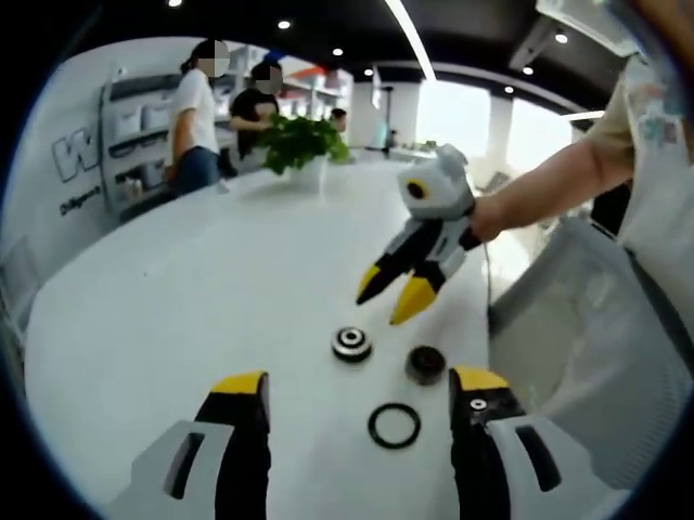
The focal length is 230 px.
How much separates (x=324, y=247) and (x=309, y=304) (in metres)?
0.16

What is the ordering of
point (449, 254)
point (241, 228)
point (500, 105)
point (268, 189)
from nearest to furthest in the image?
point (449, 254)
point (241, 228)
point (268, 189)
point (500, 105)

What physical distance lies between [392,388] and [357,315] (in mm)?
109

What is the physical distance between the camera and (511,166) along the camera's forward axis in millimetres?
3767

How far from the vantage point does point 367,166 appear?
1365mm

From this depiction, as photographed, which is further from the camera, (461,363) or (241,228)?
(241,228)

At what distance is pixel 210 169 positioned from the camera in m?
1.02

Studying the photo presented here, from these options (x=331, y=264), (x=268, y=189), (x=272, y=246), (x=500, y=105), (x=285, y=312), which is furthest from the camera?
(x=500, y=105)

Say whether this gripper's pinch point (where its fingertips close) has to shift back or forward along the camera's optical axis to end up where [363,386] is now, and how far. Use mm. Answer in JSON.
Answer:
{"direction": "forward", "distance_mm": 89}

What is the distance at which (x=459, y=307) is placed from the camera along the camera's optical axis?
307 mm

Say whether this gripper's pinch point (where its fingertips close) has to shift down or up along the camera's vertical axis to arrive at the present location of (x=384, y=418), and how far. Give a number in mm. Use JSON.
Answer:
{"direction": "down", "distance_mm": 79}

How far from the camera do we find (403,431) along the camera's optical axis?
16.3cm

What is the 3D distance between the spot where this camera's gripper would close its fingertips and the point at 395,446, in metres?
0.10

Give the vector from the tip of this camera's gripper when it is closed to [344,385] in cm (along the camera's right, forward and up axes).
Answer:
(-1.4, 9.0, -5.7)

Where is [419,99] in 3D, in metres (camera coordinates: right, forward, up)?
(1.394, 3.909, 3.652)

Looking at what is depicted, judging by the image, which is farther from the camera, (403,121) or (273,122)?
(403,121)

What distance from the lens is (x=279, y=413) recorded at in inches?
6.79

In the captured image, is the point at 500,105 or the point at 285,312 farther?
the point at 500,105

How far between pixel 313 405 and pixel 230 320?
16.0 centimetres

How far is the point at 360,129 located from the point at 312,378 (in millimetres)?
5224

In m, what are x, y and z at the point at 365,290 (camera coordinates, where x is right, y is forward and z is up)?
(0.012, 0.249, -0.026)

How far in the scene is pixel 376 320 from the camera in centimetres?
28.3

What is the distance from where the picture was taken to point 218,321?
10.25 inches

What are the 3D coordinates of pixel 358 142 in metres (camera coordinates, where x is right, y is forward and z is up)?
(0.076, 4.544, 2.731)

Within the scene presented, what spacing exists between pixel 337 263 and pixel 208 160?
1149 mm

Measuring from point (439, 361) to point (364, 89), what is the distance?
5.50 meters

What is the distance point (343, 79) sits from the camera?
11.001 ft
